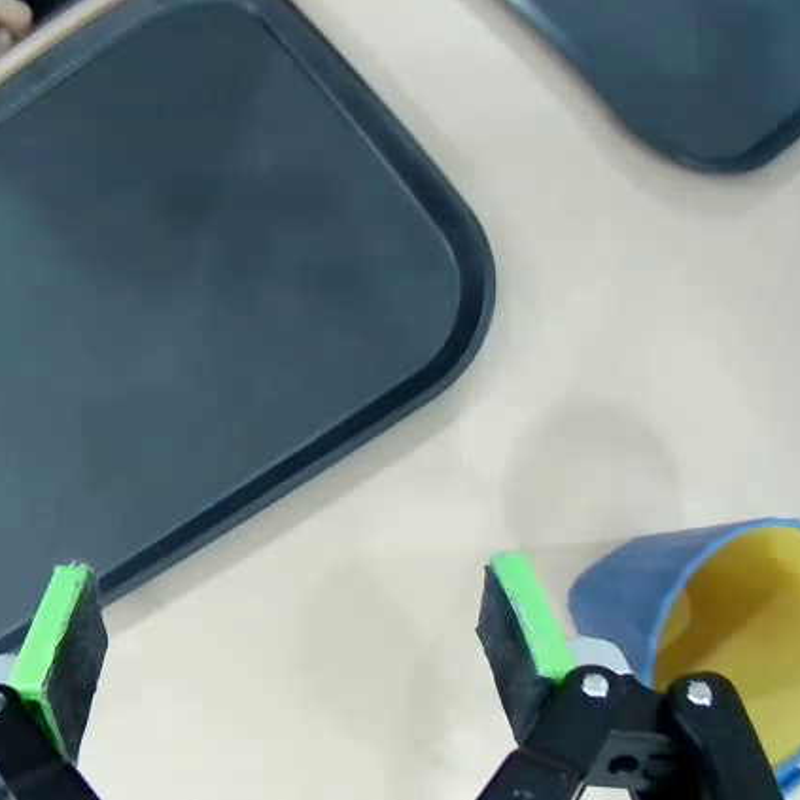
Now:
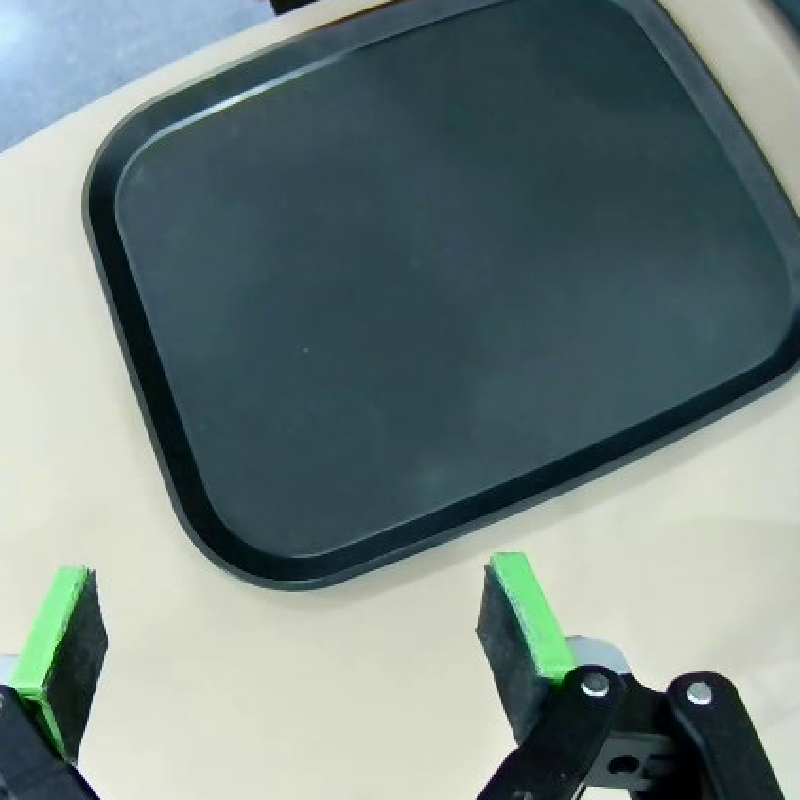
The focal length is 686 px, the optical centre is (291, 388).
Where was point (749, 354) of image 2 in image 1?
[405, 359]
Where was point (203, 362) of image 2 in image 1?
out of view
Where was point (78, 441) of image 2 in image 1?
out of view
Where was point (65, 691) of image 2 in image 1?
on the gripper
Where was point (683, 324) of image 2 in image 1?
[314, 343]
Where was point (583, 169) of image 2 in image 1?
[189, 200]
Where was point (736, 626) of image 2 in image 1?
[448, 669]
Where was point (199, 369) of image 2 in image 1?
out of view
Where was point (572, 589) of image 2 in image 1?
[233, 650]
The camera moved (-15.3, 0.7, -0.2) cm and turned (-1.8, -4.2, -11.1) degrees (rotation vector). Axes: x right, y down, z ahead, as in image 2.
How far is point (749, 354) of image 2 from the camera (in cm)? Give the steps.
Same point in image 1: (405, 359)
Lens distortion: too large to triangulate
Depth by eye ≈ 28.3 cm
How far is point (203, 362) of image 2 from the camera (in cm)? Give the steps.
Same point in image 1: out of view, so can't triangulate
Depth by eye ≈ 33.0 cm
